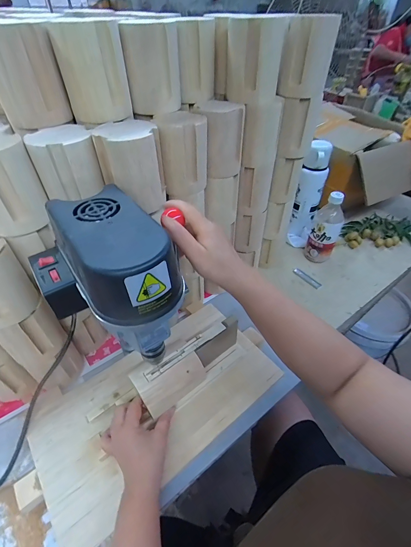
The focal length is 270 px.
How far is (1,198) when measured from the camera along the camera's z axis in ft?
1.023

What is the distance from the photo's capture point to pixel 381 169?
2.865ft

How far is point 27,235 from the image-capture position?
0.356 meters

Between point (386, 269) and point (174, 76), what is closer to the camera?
point (174, 76)

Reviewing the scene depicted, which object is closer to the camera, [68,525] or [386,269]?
[68,525]

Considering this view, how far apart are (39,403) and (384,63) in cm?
289.0

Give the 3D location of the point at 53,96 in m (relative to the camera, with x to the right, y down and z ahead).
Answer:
(-0.190, -0.222, 0.339)

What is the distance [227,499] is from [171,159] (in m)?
1.049

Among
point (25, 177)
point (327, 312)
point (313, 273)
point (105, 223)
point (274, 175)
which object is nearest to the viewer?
point (105, 223)

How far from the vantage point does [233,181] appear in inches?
19.24

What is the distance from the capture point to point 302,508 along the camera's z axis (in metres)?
0.245

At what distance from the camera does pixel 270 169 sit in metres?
0.511

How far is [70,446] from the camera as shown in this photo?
406mm

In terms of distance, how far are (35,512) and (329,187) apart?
1006 millimetres

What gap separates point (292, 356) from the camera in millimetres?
335

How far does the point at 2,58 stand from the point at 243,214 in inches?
16.12

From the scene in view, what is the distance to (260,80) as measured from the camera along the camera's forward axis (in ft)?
1.312

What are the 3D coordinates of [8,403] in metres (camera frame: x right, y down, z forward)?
(-0.350, 0.231, 0.480)

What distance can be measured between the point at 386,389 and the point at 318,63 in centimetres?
46.4

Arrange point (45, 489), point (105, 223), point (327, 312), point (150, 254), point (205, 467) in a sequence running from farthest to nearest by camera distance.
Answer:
point (327, 312), point (205, 467), point (45, 489), point (105, 223), point (150, 254)

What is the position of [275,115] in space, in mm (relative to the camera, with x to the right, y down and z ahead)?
(113, -258, 441)

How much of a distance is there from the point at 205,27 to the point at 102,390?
1.920 ft

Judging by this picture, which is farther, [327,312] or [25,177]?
[327,312]
